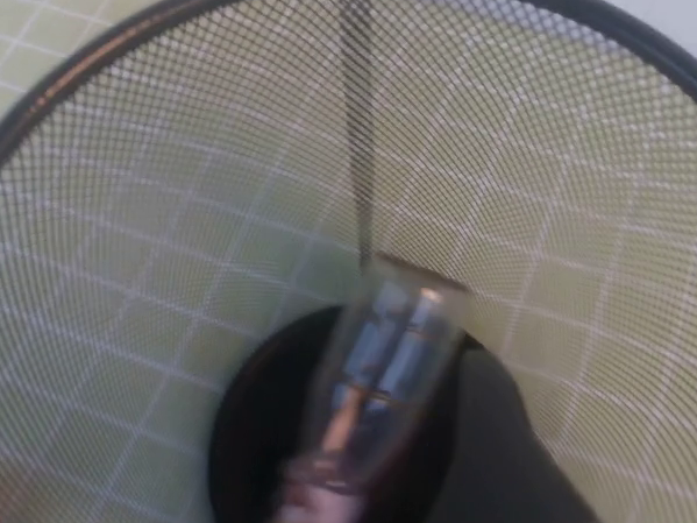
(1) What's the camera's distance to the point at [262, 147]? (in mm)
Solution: Looks like 537 mm.
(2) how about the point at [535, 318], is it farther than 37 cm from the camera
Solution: Yep.
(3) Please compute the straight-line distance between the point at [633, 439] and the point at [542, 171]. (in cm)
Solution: Somewhere around 19.6 cm.
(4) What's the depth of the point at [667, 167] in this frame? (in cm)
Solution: Roughly 51.1 cm.
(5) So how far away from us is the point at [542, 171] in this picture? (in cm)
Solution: Approximately 51.5 cm.
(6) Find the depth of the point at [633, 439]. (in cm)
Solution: Its depth is about 43.2 cm.
